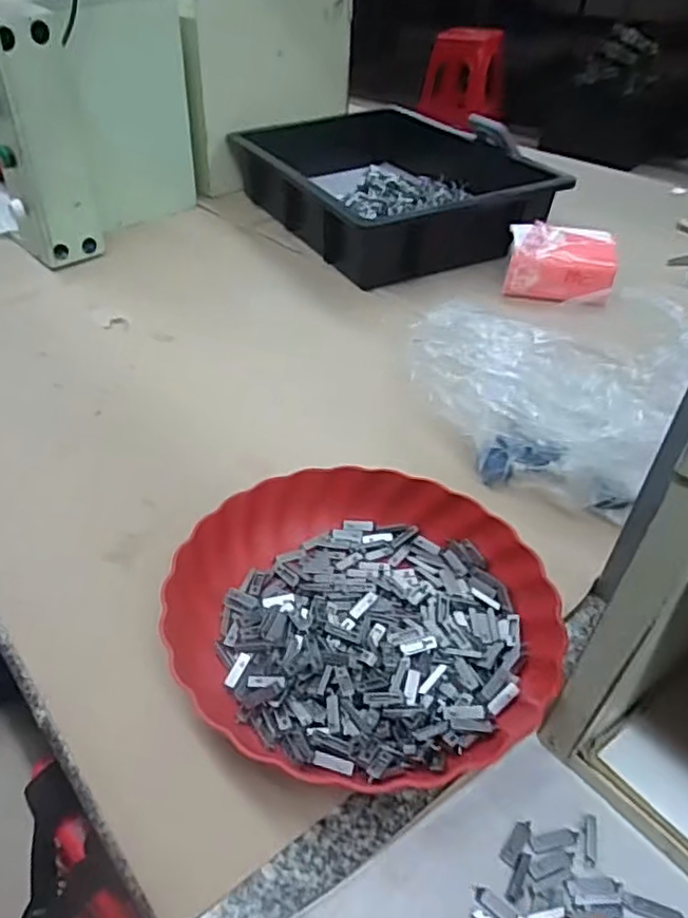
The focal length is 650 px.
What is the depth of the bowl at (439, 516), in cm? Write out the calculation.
Endpoints: (158, 629), (566, 629)
True size ≈ 27.5 cm
Size in pixels = 566 − 158 = 408 px
Distance from the camera = focal length × true size ÷ size in pixels = 650 × 27.5 ÷ 408 = 43.8 cm
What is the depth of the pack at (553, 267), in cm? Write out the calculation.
Endpoints: (506, 269), (618, 268)
True size ≈ 13.4 cm
Size in pixels = √((618 − 506)² + (269 − 268)²) = 112 px
Distance from the camera = focal length × true size ÷ size in pixels = 650 × 13.4 ÷ 112 = 77.8 cm
